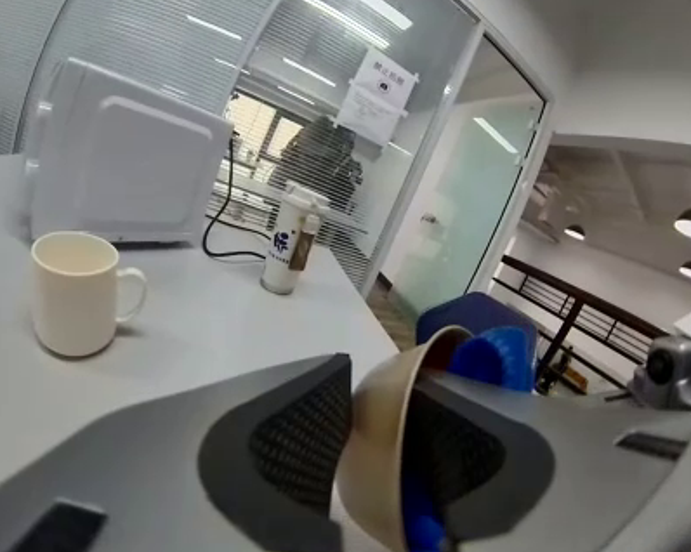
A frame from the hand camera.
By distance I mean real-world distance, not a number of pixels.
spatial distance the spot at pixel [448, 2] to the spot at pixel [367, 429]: 195.4 centimetres
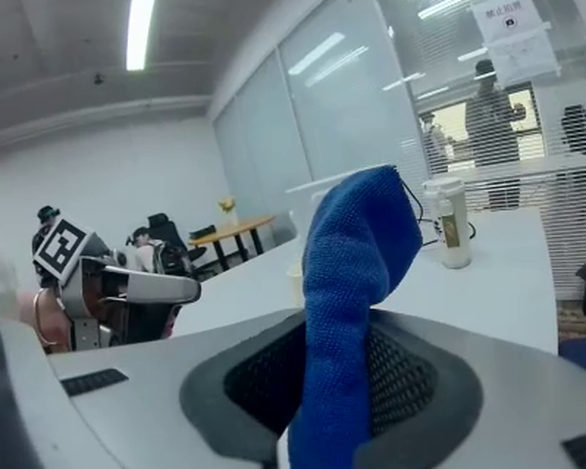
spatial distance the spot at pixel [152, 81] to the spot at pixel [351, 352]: 416.6 centimetres
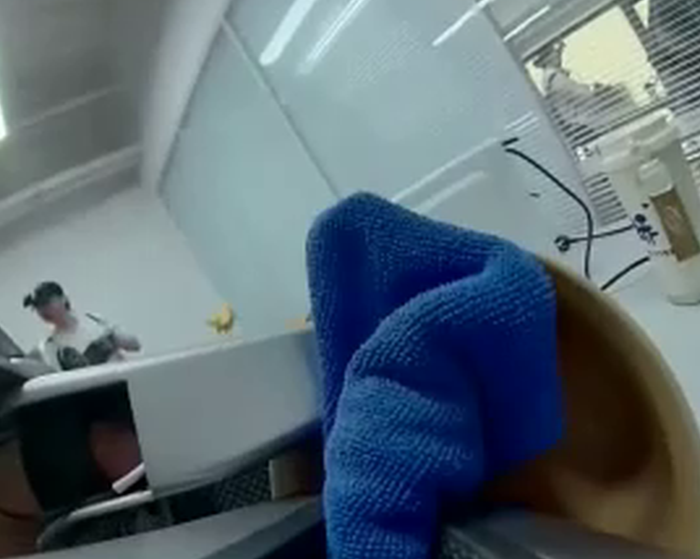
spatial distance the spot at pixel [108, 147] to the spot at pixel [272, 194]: 214.5 centimetres
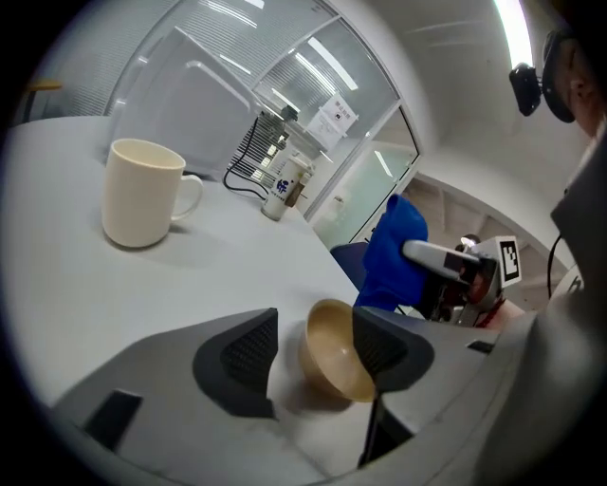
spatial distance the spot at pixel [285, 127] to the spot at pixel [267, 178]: 44.0 centimetres
